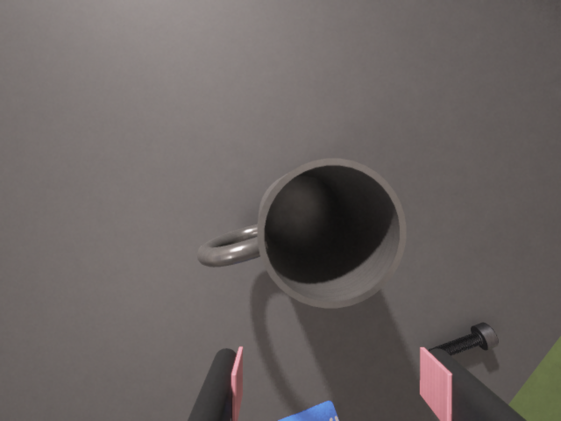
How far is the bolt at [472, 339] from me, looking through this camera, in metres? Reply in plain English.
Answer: From the viewpoint of this photo, the bolt at [472, 339] is 0.256 m away.
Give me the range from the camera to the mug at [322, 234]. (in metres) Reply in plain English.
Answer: The mug at [322, 234] has a depth from the camera of 0.252 m.
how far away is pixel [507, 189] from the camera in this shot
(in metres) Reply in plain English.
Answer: The estimated depth of pixel [507, 189] from the camera is 0.263 m.
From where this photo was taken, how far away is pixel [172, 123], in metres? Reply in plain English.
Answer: The camera sees pixel [172, 123] at a depth of 0.244 m.
